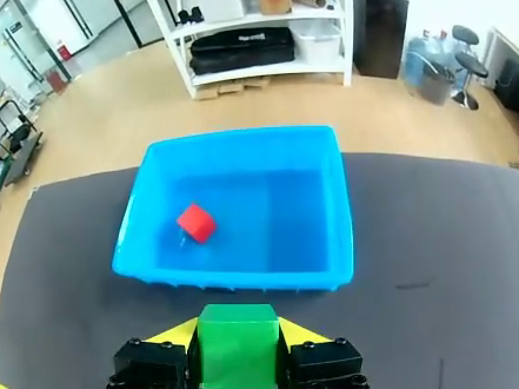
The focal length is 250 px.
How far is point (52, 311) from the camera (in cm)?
29.9
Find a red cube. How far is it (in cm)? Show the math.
Position in the image: (195, 222)
Edges: (185, 210), (210, 235)
Size in the image = √((210 − 185)² + (235 − 210)²) = 35 px
Physical size ≈ 4.1 cm
Depth = focal length × physical size / size in the image = 250 × 4.1 / 35 = 29.3 cm
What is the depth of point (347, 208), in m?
0.20
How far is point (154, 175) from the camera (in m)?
0.30
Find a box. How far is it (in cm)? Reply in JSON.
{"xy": [237, 262], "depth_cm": 27.6}
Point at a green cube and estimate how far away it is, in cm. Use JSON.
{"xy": [239, 347], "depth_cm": 8.9}
